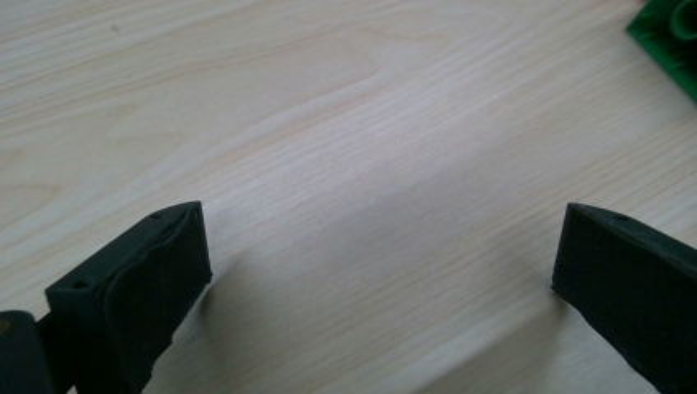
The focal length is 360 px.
Find the distance between point <189, 212> and the green brick at <669, 32>. (in centimetres)

Straight line: 17.6 centimetres.

Give me the depth of the green brick at <669, 32>. (in centimetres)

Somewhere near 13.2 centimetres.

Under 7.2 centimetres from the camera, point <27, 54>? (Y/N)

N

How far are point <683, 122> and point <668, 296> from each other? (in centimetres)

I get 9.2 centimetres.

